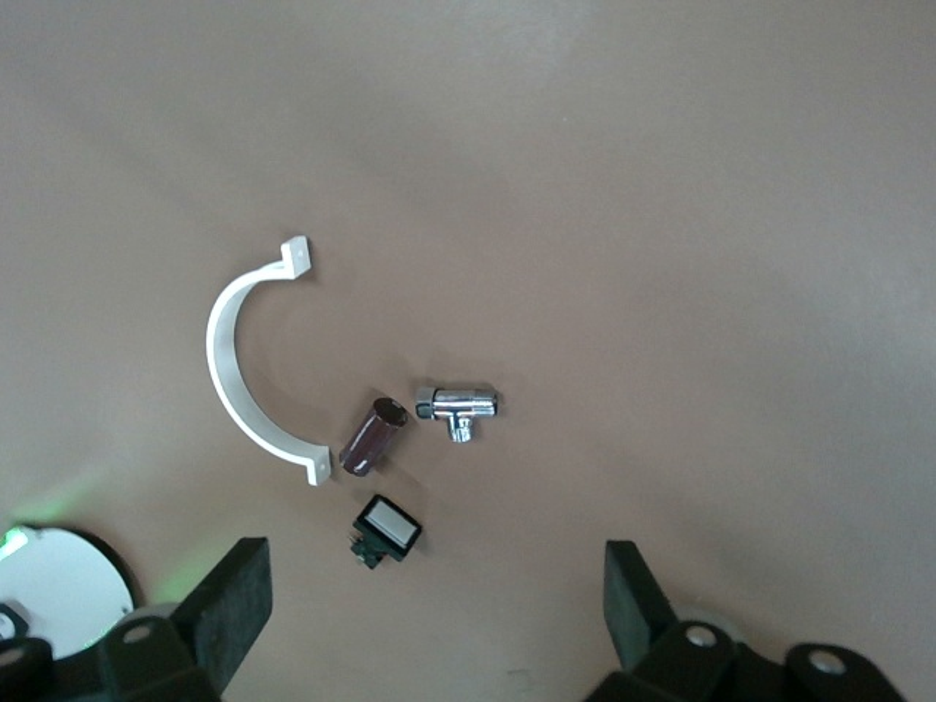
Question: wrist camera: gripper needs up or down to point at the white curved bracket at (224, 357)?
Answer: up

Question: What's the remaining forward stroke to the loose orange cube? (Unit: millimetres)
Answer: loose orange cube not visible

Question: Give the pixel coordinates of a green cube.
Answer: not in the image

